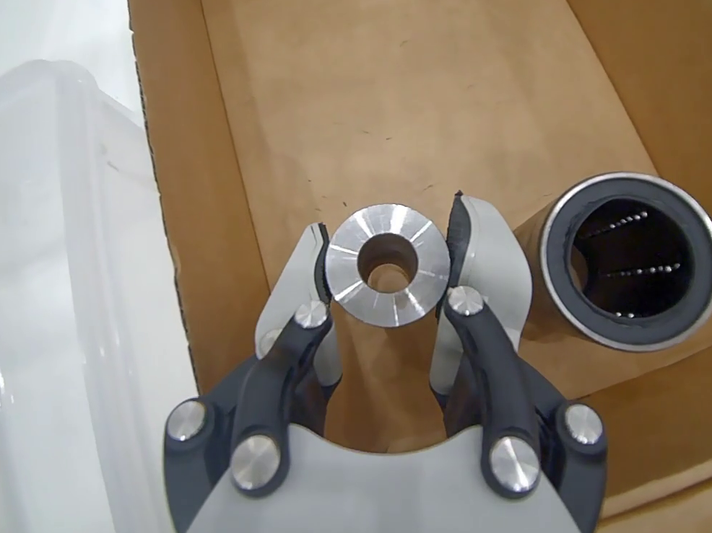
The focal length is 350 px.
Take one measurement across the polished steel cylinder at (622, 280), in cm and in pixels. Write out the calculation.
Real size ~ 5.0 cm
Endpoints: (612, 173), (629, 351)
Size in the image = sqrt((629 - 612)**2 + (351 - 173)**2) = 179 px
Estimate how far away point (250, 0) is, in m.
0.206
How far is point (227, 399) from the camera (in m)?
0.076
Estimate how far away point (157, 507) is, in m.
0.166
